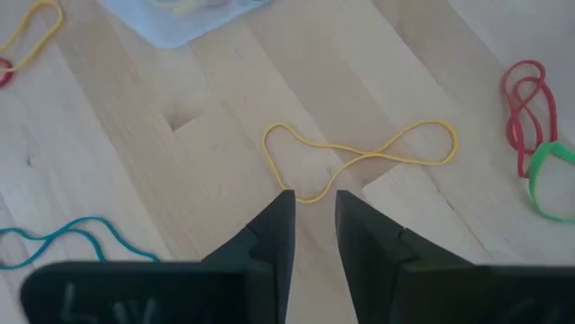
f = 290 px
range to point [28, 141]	0.230 metres.
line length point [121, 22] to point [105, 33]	0.016 metres.
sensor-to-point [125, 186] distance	0.219 metres.
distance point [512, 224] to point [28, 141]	0.364 metres.
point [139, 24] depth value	0.240 metres.
